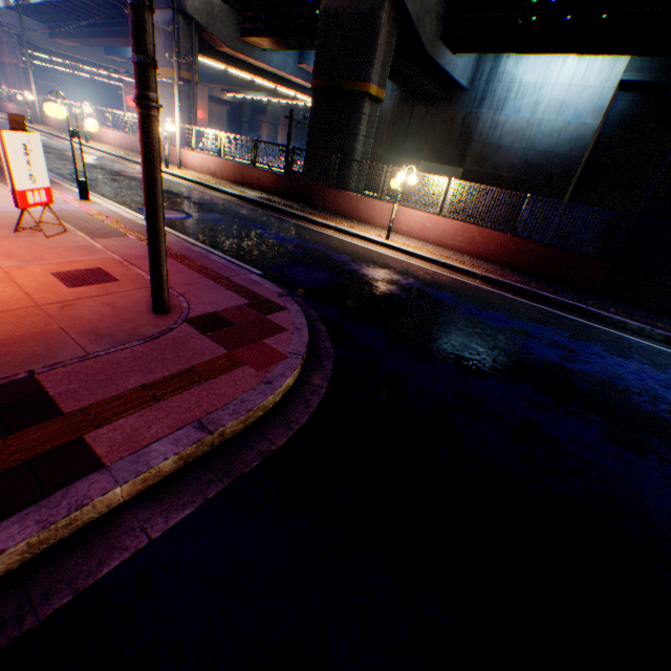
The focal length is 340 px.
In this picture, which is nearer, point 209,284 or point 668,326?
point 209,284

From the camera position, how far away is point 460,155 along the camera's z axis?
2102 cm

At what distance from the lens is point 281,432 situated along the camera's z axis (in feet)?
10.8

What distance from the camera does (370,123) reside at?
1505cm

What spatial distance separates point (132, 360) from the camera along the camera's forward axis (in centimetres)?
355

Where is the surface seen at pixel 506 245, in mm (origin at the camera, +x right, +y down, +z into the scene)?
(5632, -2945, 11023)

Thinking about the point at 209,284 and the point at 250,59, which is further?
the point at 250,59

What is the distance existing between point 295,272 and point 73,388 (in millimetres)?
5233

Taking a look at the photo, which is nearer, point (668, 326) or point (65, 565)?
point (65, 565)

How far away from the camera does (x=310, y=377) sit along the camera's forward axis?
4.17 meters

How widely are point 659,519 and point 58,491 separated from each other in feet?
16.7

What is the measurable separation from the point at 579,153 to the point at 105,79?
225ft

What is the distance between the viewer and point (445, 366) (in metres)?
5.07

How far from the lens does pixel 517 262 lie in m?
11.0

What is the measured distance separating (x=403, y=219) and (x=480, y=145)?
11.9 m

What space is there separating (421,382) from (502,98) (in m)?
21.7

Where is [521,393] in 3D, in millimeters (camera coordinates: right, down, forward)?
(2646, 827, 4770)

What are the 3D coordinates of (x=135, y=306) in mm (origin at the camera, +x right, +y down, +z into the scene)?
(-2714, -392, 4559)

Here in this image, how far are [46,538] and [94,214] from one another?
843cm

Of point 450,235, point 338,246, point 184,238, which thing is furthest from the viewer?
point 450,235

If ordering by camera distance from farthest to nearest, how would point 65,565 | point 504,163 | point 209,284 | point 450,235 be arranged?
point 504,163, point 450,235, point 209,284, point 65,565

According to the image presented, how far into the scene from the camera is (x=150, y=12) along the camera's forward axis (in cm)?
311

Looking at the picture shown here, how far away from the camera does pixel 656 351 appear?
7.32 m
